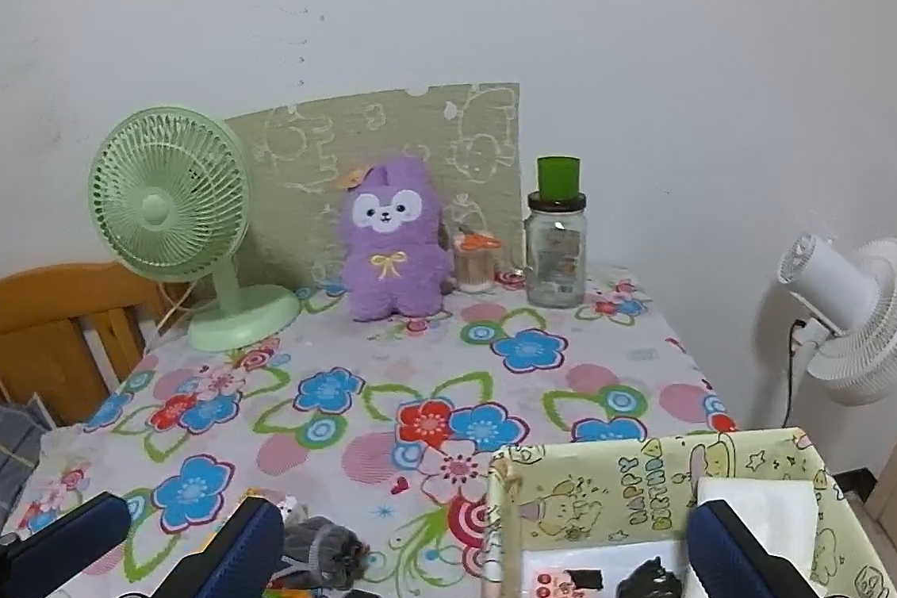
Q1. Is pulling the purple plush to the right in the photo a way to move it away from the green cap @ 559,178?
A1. no

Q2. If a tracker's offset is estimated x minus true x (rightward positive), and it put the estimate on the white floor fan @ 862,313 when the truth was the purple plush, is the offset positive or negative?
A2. positive

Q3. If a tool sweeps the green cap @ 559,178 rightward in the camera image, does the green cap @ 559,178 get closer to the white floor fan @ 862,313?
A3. yes

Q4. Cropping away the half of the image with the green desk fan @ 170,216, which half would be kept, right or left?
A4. right

